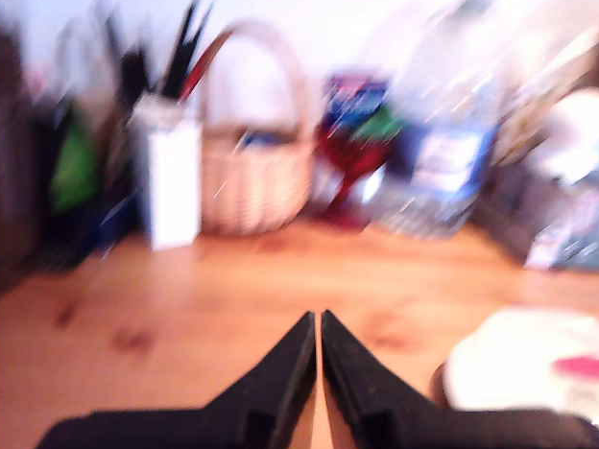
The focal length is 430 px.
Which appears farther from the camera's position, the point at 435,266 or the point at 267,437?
the point at 435,266

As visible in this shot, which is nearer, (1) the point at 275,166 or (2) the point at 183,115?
(2) the point at 183,115

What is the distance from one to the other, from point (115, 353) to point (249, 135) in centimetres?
37.5

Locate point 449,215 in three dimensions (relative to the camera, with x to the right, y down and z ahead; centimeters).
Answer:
(23.0, -1.4, 66.3)

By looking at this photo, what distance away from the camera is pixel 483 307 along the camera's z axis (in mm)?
497

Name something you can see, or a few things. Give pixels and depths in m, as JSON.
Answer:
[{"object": "blurred dome", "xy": [537, 373], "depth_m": 0.326}]

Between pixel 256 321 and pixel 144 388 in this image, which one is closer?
pixel 144 388

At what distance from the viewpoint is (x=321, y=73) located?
2.336ft

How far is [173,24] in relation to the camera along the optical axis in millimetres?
652

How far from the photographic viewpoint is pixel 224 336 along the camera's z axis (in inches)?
15.47

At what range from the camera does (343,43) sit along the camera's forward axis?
69.5cm

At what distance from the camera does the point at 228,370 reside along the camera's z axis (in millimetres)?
355

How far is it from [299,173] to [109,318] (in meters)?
0.311

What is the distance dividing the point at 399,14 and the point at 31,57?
0.523 m

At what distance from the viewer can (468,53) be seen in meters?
0.579

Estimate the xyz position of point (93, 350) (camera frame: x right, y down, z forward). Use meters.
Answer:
(-0.168, 0.103, 0.357)

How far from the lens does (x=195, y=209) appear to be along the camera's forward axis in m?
0.554

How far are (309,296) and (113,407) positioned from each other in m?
0.221
